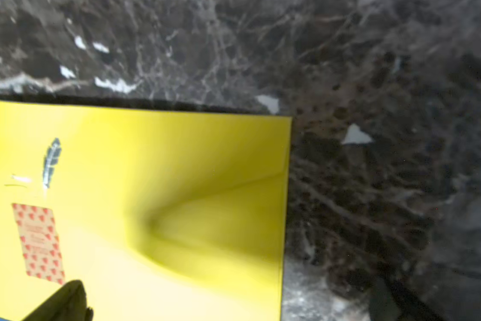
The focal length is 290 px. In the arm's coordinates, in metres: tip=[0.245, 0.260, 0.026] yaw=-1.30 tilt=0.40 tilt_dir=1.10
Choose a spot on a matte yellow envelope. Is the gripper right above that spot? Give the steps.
Matte yellow envelope: pixel (154, 219)
Where the gripper would land: (241, 264)
Offset right in the picture ~ -0.036 m
Offset up in the picture ~ 0.012 m
Picture right, in the arm's axes = (cos(yaw), sin(yaw)) = (cos(-1.30), sin(-1.30)) = (0.267, -0.964)
Picture up, in the arm's axes = (-sin(yaw), cos(yaw)) = (0.964, 0.267)
Move = offset right * picture right + offset up * picture up = -0.036 * (0.267, -0.964) + 0.012 * (0.964, 0.267) = (0.002, 0.038) m
Target = tip + move = (0.245, 0.260) + (0.002, 0.038) = (0.247, 0.298) m
Distance to move = sqrt(0.002**2 + 0.038**2) = 0.038 m
Lined up (within 0.02 m)? 0.038 >= 0.02, so no
